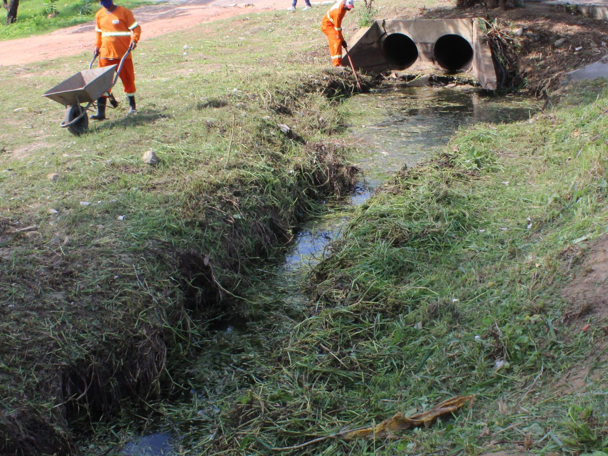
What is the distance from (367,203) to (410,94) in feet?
20.4

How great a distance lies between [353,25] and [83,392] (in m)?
11.6

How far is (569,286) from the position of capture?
14.4ft

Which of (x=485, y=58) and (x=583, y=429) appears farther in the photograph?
(x=485, y=58)

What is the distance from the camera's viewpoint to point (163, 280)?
5177 mm

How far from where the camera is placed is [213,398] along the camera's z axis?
4.56 m

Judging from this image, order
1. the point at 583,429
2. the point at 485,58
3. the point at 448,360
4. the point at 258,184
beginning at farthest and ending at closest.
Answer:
1. the point at 485,58
2. the point at 258,184
3. the point at 448,360
4. the point at 583,429

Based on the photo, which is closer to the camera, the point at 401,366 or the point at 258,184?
the point at 401,366

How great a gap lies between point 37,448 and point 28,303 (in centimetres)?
105

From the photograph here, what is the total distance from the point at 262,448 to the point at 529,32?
10.0 m

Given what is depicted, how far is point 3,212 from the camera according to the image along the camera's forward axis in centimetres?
599

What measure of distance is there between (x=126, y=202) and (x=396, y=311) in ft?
8.26

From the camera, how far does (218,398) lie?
455 cm

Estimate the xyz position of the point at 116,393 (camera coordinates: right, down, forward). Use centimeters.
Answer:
(-116, 103, 453)

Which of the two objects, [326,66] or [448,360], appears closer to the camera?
[448,360]

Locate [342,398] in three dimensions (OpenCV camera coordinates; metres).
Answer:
(0.22, 0.97, 4.07)

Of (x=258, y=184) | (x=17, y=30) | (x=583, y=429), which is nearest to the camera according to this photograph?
(x=583, y=429)

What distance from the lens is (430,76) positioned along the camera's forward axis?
13.3 metres

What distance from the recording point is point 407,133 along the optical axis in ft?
33.1

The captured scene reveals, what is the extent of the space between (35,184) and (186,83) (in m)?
4.53

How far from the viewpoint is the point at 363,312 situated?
504 cm

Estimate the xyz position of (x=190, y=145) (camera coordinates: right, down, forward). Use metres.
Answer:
(-1.17, -0.85, 7.50)

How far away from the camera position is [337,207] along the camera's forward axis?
7529 mm
